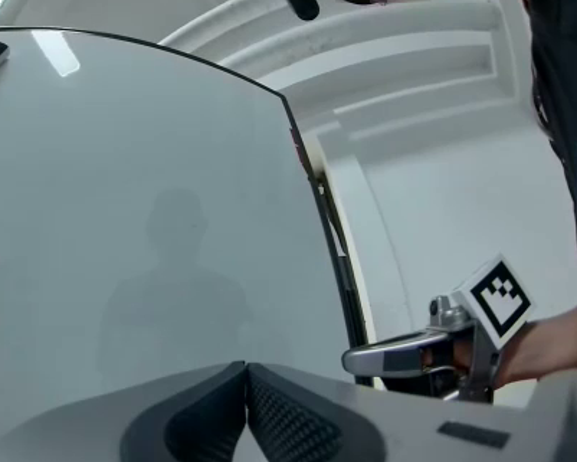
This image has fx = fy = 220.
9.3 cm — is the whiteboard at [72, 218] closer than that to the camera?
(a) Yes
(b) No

b

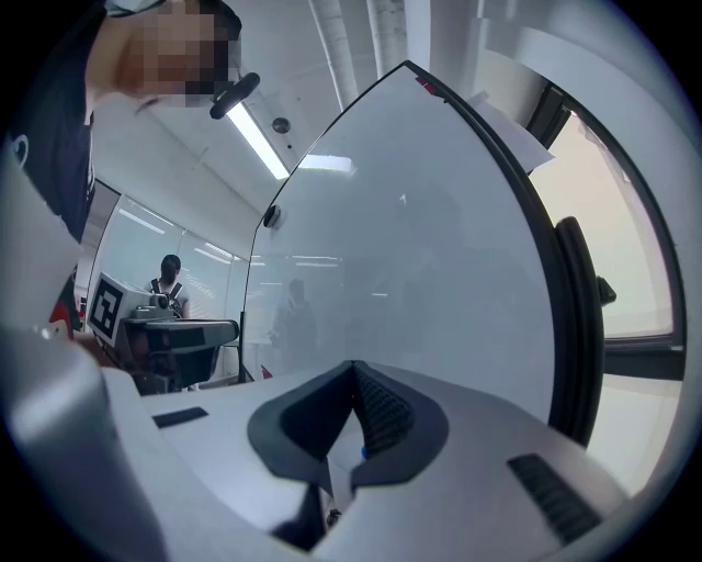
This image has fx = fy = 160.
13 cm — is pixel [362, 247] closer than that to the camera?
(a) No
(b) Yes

a

